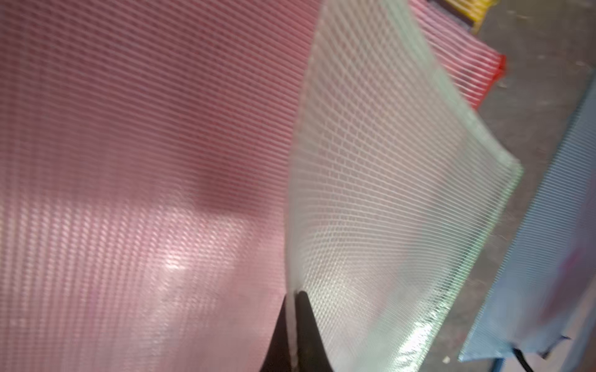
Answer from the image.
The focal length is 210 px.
1. What distance is the pink bag at column 129, row 161 from the camera at?
91 mm
2. At what distance from the camera does the point at column 156, row 141 appear?
92 mm
3. Need depth of the point at column 57, row 277 from the camera.
92 mm
4. I want to know how far the point at column 194, row 205 is from the camera.
105 mm
5. Say how far the point at column 57, row 277 is from the pink bag at column 129, row 161.
58 mm
6. Need depth of the point at column 50, row 295 from the camera.
92 mm
